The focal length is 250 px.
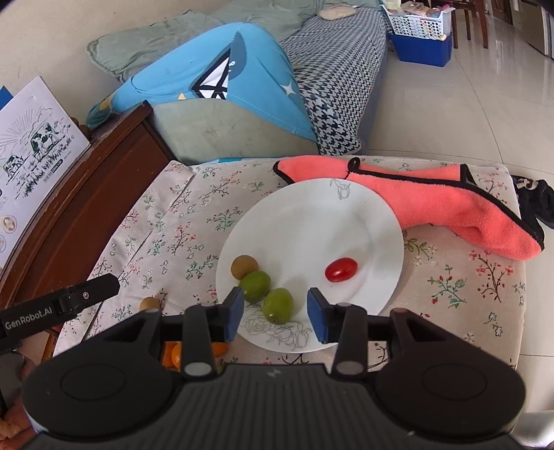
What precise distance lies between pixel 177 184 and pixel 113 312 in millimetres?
268

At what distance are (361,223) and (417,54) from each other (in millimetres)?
1578

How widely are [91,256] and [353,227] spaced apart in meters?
0.432

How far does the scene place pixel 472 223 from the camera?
0.192 metres

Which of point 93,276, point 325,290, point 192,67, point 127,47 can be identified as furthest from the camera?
point 127,47

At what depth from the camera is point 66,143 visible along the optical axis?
0.347 meters

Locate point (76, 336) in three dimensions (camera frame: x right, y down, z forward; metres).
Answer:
(-0.335, 0.177, 0.318)

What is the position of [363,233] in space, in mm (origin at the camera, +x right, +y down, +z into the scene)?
(92, 0, 251)

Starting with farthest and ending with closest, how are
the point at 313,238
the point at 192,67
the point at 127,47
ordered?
the point at 127,47 > the point at 192,67 > the point at 313,238

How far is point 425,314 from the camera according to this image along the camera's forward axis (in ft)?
0.627

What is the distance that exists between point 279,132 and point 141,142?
28.7 centimetres

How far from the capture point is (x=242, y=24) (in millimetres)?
274

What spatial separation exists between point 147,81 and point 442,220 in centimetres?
51.6

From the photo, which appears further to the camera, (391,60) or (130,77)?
(391,60)

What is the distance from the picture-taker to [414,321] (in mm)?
75

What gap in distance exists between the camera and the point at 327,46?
653mm

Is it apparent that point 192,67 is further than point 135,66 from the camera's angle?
No

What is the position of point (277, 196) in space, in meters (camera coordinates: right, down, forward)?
(0.005, -0.047, 0.326)

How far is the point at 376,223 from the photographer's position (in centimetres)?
24.5

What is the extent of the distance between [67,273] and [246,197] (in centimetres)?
34.4

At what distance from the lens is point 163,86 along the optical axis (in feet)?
1.239

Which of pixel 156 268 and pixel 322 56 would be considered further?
pixel 322 56

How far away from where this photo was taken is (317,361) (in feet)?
0.659
